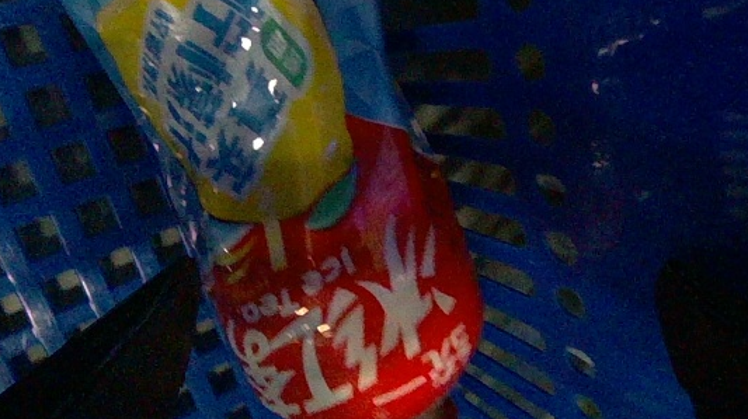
Prompt: Follow the gripper's pointing line: does it get within 0.7 centimetres of the drink at column 333, row 275?
Response: No

Prompt: left or right of the gripper, the blue plastic basket at column 13, row 91?
Response: left

Prompt: how far is the blue plastic basket at column 13, row 91 in front of gripper along the direction its pointing
Report lengths in cm.
Response: 4.2

Prompt: how much up/down does the arm need to go, in the gripper's frame, to face the blue plastic basket at column 13, row 91 straight on
Report lengths in cm. Positive means up.
Response: 1.8

Prompt: What's the remaining forward stroke to the drink at column 333, row 275 in cm?
Response: 0.6

